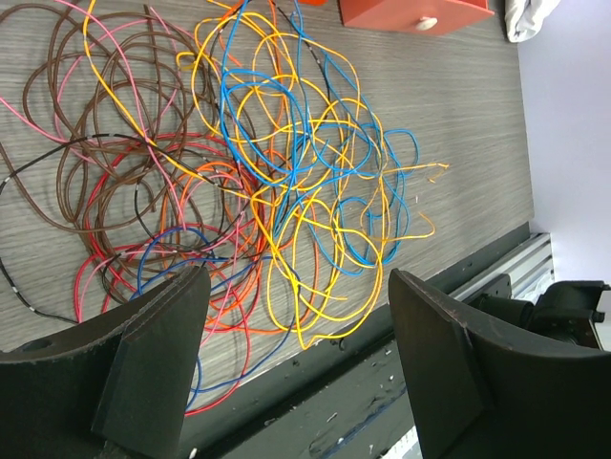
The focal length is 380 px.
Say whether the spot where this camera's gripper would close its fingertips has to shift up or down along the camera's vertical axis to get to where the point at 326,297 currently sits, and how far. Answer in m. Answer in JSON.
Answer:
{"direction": "down", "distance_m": 0.041}

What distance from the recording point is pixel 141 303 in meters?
0.100

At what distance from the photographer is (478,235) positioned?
52.6 cm

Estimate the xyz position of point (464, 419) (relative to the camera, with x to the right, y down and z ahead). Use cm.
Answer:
(3.4, 4.0, 8.0)

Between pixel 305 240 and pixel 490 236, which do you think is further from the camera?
pixel 490 236

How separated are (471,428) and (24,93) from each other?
0.814 ft

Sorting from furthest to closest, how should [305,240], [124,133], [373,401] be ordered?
[373,401] > [305,240] > [124,133]

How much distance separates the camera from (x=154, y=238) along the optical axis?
0.716 feet

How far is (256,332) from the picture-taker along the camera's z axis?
290mm

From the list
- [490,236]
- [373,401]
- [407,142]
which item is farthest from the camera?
[490,236]

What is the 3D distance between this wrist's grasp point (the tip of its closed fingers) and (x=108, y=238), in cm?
13.5

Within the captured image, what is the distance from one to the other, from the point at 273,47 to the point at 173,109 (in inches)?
4.21

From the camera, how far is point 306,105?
0.992 feet

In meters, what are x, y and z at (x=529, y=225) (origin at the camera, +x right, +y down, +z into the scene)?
(0.432, -0.012, 0.721)

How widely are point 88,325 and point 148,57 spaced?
0.210 m

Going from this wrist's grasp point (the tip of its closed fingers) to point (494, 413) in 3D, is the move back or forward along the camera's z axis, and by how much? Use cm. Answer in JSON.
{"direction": "back", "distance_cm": 8.1}

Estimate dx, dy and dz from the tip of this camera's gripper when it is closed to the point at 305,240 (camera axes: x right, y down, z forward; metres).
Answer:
(0.003, -0.011, 0.173)

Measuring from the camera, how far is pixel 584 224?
65.7cm

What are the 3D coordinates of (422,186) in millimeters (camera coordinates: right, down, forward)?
(136, -52, 439)

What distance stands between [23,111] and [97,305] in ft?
0.374

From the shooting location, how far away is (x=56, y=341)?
0.243 feet

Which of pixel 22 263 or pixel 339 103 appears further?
pixel 339 103

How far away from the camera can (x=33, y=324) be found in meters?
0.201

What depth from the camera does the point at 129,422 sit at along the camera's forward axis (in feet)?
0.266

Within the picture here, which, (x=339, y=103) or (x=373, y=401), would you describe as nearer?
(x=339, y=103)

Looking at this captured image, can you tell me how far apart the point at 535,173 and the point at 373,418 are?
0.558 meters

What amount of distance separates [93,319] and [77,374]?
0.031 meters
